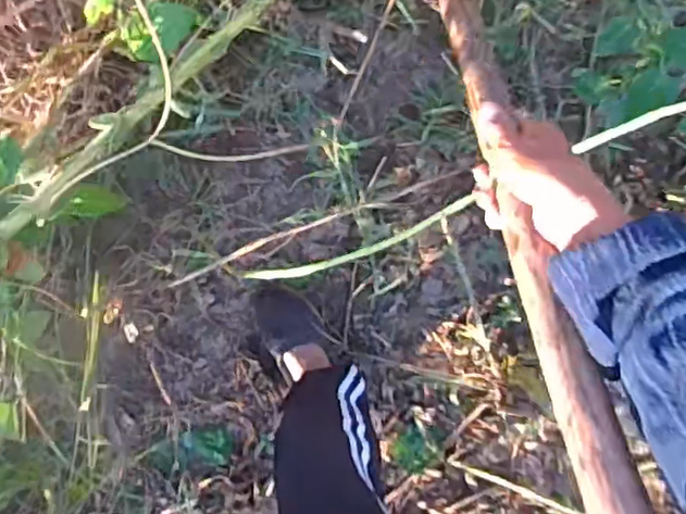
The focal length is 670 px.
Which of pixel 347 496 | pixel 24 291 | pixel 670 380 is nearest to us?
pixel 670 380

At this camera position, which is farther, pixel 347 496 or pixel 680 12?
pixel 680 12

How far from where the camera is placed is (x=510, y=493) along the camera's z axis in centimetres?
120.0

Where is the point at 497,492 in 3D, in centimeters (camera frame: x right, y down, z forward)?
(22.8, 35.7, 120.2)

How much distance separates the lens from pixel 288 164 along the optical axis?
1047 millimetres

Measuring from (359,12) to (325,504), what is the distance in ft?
2.12

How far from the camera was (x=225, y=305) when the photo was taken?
3.648 feet

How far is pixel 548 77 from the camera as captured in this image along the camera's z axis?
1071 mm

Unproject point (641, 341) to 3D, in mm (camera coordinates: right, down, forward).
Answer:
(157, 41, 411)

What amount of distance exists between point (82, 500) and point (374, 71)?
0.84 meters

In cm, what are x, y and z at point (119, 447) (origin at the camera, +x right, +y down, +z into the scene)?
(-37.5, 30.4, 112.9)

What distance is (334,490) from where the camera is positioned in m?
0.71

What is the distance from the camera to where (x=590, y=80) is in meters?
1.06

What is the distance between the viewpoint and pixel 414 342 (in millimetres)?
1155

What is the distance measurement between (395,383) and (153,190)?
19.59 inches

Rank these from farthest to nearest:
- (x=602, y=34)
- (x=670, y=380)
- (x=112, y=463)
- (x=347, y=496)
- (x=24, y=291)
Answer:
1. (x=112, y=463)
2. (x=602, y=34)
3. (x=24, y=291)
4. (x=347, y=496)
5. (x=670, y=380)

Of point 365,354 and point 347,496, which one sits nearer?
point 347,496

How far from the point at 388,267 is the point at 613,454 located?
2.299ft

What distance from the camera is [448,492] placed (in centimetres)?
120.6

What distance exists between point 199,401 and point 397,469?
337 mm

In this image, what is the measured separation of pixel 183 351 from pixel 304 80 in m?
0.48

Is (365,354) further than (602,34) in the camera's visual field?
Yes

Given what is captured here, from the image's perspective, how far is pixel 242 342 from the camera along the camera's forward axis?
3.714ft
